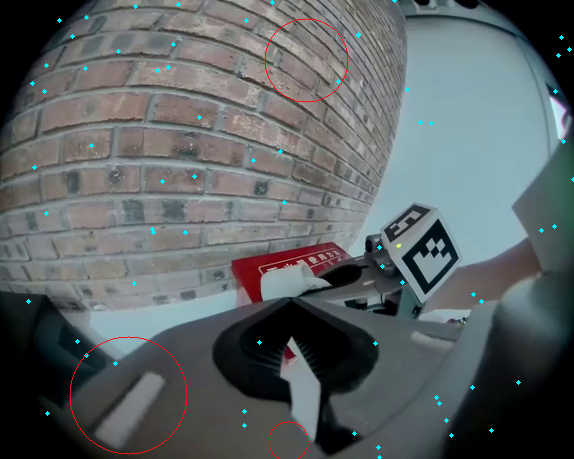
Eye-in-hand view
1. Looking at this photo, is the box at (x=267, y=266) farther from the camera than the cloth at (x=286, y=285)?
yes
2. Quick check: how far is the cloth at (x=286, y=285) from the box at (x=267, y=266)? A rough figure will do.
about 11 cm
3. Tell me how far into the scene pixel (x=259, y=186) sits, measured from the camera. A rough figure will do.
about 30 cm
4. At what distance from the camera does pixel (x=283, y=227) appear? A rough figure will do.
about 41 cm
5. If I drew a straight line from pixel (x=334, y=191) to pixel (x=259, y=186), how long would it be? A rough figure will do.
about 31 cm
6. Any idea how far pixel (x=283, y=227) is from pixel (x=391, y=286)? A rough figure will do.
about 33 cm
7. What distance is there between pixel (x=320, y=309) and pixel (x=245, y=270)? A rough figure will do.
about 18 cm
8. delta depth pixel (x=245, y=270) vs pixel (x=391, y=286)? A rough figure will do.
about 13 cm
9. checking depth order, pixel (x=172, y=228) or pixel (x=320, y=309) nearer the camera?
pixel (x=320, y=309)
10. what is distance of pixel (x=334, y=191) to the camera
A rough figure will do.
about 48 cm
